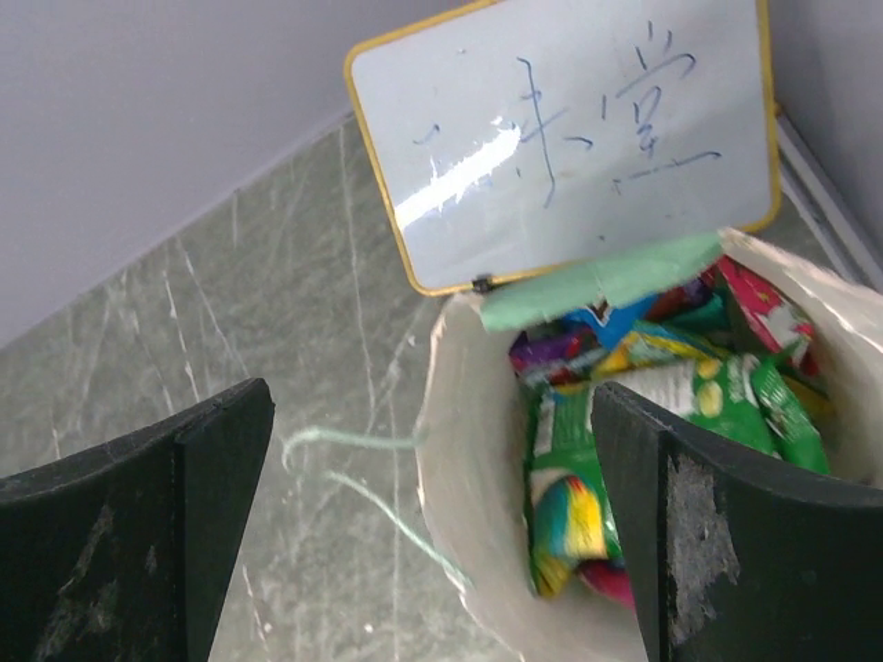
How far away is the scribbled whiteboard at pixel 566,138 from the hand's fingertips?
I estimate 323 millimetres.
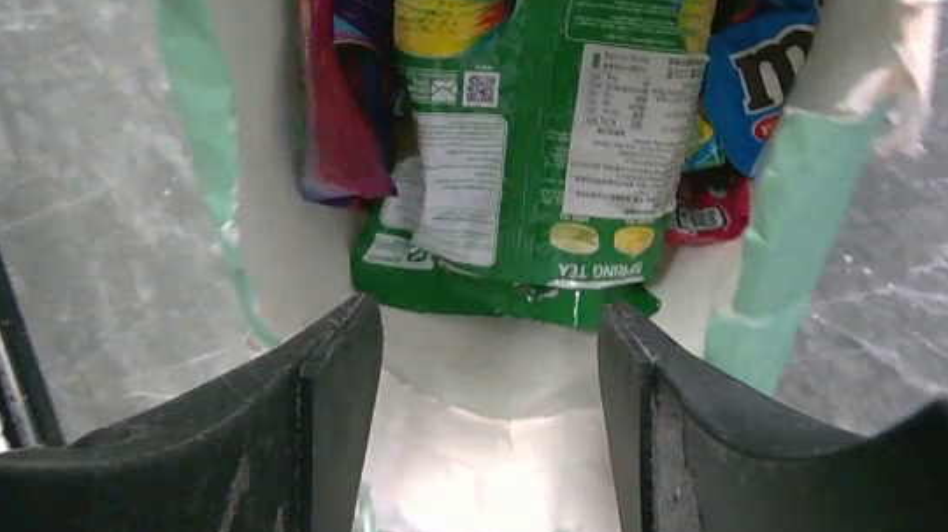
How far away is the green packet at pixel 538,111 from the hand's fingertips?
I estimate 104 millimetres.
